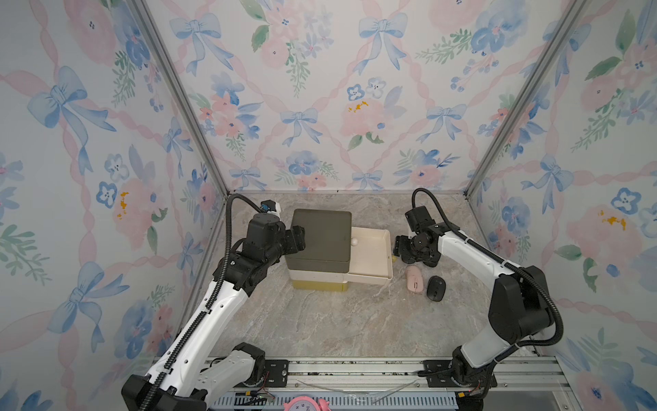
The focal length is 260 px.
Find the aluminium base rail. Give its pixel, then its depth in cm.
(518, 375), 76.9 cm
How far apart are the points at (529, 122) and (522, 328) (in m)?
0.78
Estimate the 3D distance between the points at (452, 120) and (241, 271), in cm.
94.7
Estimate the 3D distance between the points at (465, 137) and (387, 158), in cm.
31.8
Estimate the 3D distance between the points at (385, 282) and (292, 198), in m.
0.61
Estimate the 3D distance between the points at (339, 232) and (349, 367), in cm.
41.4
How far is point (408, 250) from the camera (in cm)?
82.3
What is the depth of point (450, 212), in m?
1.17
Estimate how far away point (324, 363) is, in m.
0.79
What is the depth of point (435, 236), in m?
0.64
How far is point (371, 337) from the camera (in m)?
0.83
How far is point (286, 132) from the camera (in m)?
1.03
